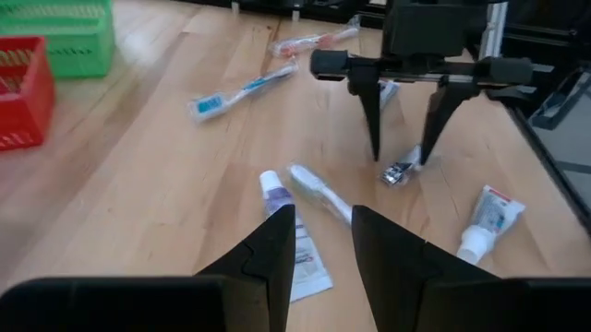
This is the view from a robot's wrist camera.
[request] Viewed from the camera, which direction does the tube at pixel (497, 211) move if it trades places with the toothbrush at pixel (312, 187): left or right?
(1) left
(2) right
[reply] (1)
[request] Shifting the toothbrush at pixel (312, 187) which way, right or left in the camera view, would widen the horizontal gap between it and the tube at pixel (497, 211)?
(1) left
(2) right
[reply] (1)
